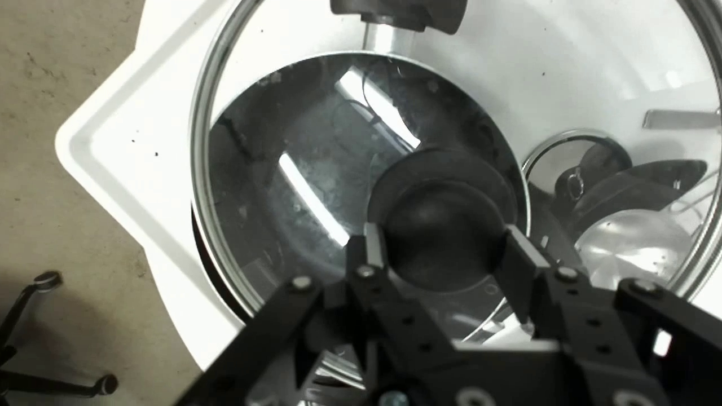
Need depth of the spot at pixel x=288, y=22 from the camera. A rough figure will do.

0.37 m from the camera.

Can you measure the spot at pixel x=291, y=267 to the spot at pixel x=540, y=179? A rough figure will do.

Straight line: 0.24 m.

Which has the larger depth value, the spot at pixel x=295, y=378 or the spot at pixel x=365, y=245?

The more distant is the spot at pixel x=365, y=245.

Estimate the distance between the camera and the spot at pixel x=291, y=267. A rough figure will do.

Approximately 0.25 m.

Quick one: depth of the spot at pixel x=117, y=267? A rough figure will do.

The camera is 1.42 m from the spot at pixel x=117, y=267.

